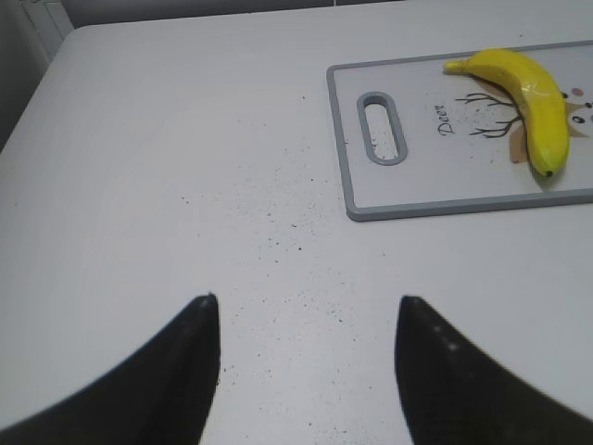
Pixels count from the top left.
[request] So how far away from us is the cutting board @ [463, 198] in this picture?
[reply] 409 millimeters.
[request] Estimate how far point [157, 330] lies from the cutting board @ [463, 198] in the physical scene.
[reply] 284 millimeters.
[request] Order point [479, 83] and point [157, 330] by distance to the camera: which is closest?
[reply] Point [157, 330].
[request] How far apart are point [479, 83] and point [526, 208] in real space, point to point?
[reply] 167 millimeters.
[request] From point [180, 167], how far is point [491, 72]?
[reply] 342 millimeters.
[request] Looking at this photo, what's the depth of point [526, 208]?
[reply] 405 millimeters.
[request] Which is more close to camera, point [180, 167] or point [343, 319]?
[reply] Point [343, 319].
